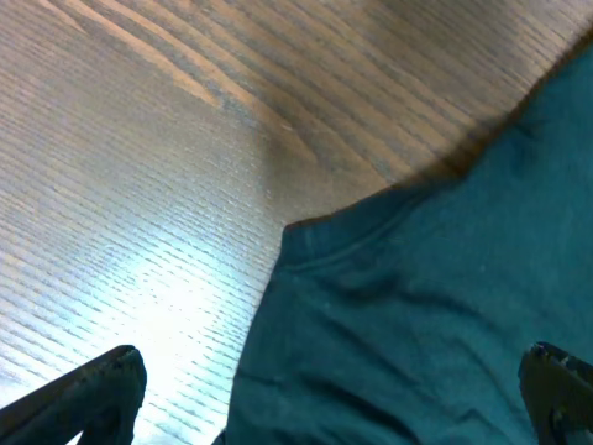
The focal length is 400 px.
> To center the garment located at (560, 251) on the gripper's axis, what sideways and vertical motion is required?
14.5 centimetres to the right, 5.6 centimetres down
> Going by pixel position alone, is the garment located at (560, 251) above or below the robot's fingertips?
above
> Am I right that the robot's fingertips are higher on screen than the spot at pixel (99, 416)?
yes
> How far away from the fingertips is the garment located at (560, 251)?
21.6 centimetres
